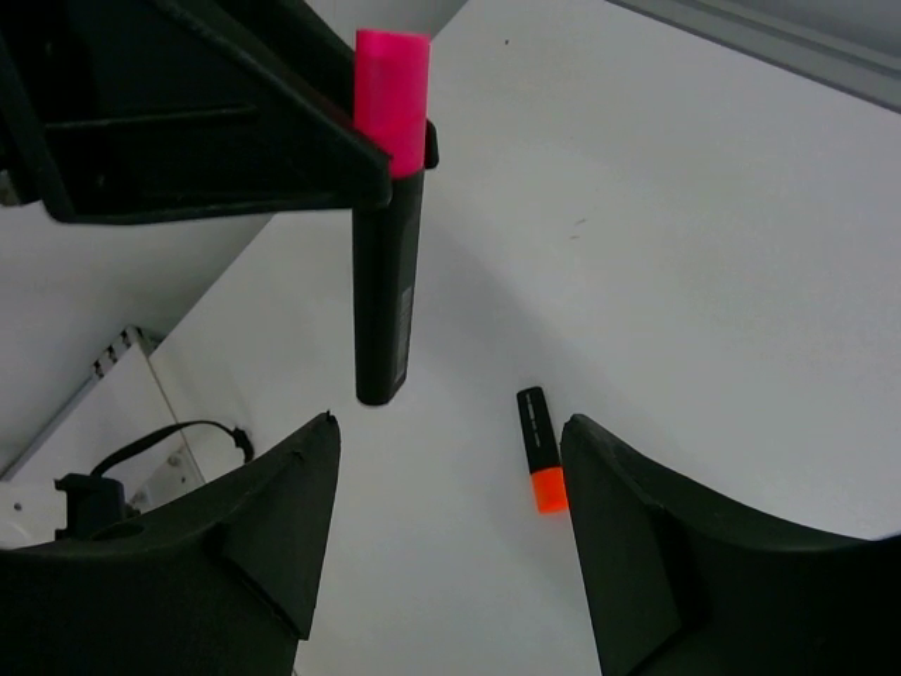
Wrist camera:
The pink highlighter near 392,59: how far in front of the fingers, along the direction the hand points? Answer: 2.2 inches
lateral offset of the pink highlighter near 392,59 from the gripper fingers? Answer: 0.5 inches to the left
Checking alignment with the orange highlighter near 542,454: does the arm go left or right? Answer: right
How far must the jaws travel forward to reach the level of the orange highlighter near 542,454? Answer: 5.8 inches
